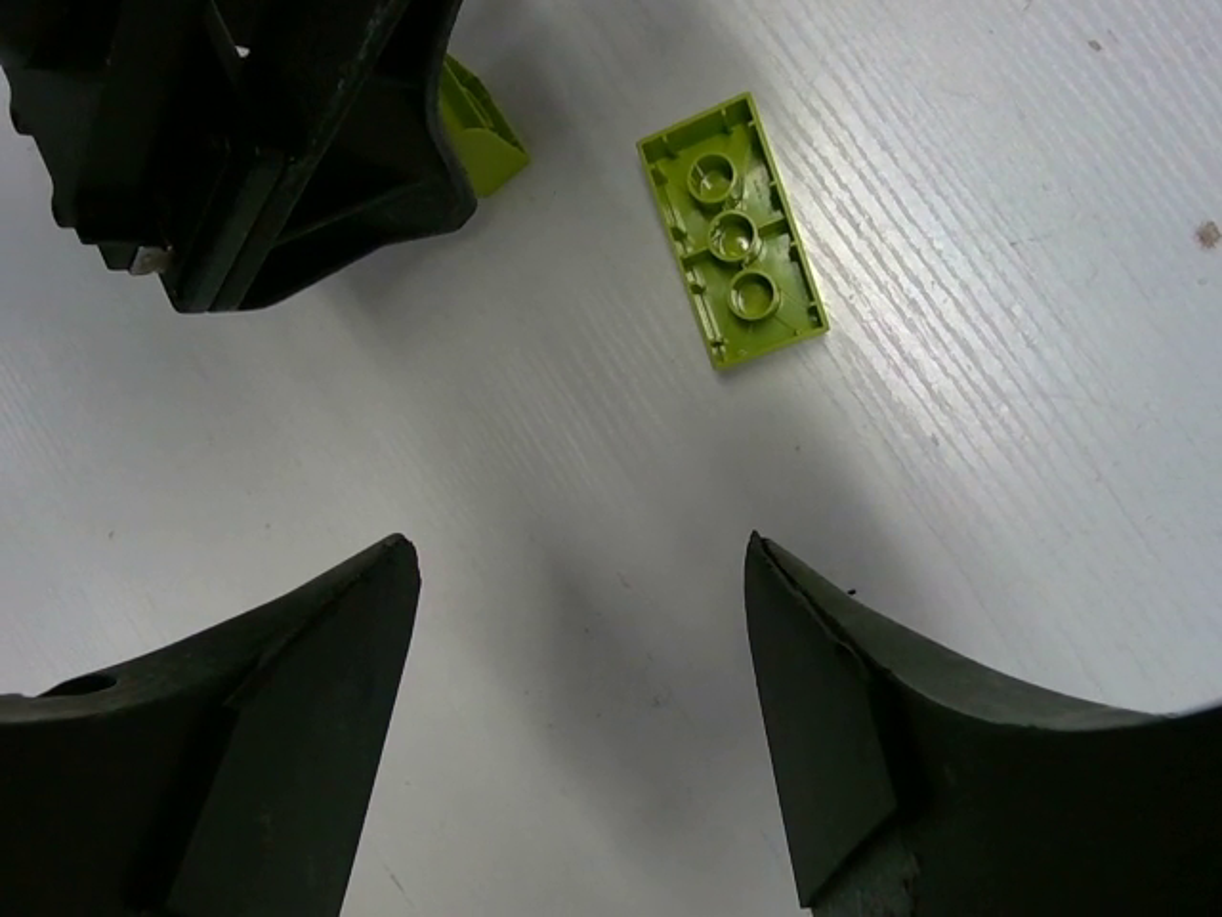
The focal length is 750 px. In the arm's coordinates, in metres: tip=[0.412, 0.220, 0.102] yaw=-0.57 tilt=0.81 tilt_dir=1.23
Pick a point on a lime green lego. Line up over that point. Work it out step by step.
Lime green lego: at (711, 167)
Where the gripper would land: (654, 497)
Error right in the image: about 0.018 m
Error up in the image: about 0.091 m
Image right, in the arm's axes = (cos(yaw), sin(yaw)) = (cos(-0.57), sin(-0.57)) = (0.842, -0.540)
Image up, in the arm's axes = (-sin(yaw), cos(yaw)) = (0.540, 0.842)
Move = error right * image right + error up * image up = 0.018 * (0.842, -0.540) + 0.091 * (0.540, 0.842) = (0.064, 0.067) m
New position = tip + move = (0.412, 0.220) + (0.064, 0.067) = (0.476, 0.287) m
Distance to move = sqrt(0.064^2 + 0.067^2) = 0.093 m
Lined up to begin with (within 0.02 m)? 0.093 >= 0.02, so no
